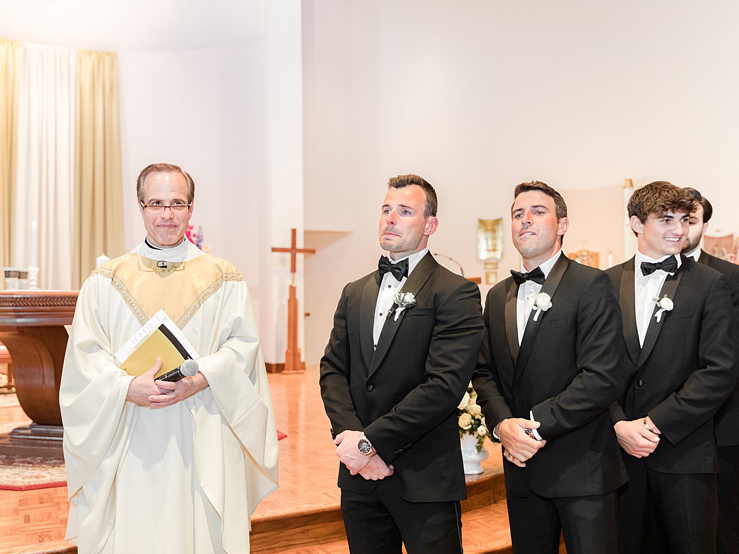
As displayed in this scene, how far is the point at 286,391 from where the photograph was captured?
8402 millimetres

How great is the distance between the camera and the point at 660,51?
31.1ft

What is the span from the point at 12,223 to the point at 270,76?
4.24 m

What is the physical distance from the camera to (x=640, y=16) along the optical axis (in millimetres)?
9712

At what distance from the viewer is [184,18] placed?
32.7ft

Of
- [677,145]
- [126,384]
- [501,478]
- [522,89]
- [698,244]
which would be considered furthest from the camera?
[522,89]

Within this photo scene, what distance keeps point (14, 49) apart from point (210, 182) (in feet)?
10.4

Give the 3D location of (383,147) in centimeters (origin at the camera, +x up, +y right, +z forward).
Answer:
(221, 25, 1158)

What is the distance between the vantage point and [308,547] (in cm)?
376

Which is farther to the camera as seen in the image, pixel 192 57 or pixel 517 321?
pixel 192 57

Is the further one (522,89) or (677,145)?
(522,89)

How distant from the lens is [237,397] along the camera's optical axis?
103 inches

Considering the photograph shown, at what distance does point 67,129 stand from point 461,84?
614cm

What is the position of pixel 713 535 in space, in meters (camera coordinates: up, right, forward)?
(-1.04, 1.38, 2.68)

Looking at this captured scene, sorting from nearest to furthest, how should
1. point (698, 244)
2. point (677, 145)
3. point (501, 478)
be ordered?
1. point (698, 244)
2. point (501, 478)
3. point (677, 145)

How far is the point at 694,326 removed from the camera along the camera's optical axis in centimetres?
280

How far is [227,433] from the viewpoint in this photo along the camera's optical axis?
8.76ft

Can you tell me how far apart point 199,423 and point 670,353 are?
1.93 meters

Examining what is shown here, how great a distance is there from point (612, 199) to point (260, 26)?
5.97 meters

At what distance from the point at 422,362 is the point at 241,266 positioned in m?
8.48

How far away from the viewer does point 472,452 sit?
4433 millimetres

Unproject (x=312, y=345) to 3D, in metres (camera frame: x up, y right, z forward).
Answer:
(-1.21, -1.01, 12.17)
